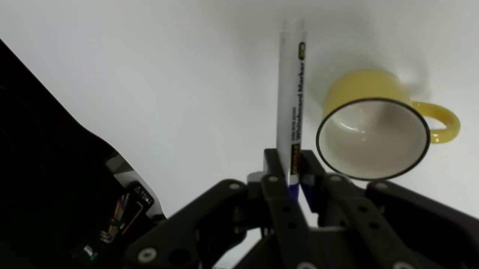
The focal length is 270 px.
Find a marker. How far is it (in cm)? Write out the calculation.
Position in the image: (288, 124)
Edge pixels: (277, 107), (302, 108)
Size in pixels = sqrt((302 - 277)**2 + (108 - 107)**2) = 25 px
Physical size ~ 1.4 cm
Depth = focal length * physical size / size in pixels = 270 * 1.4 / 25 = 15.1 cm
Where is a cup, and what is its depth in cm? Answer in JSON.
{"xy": [375, 135], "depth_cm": 32.6}
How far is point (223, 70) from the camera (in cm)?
35.7
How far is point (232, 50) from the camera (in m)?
0.34
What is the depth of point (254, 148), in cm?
41.8
